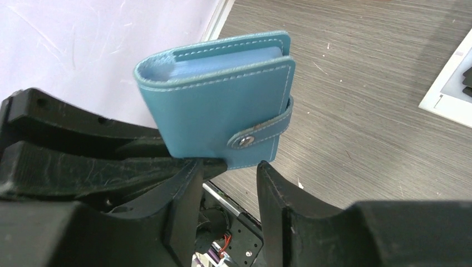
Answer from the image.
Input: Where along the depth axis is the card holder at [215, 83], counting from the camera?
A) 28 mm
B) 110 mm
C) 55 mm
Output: B
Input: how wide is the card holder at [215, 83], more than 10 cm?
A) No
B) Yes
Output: A
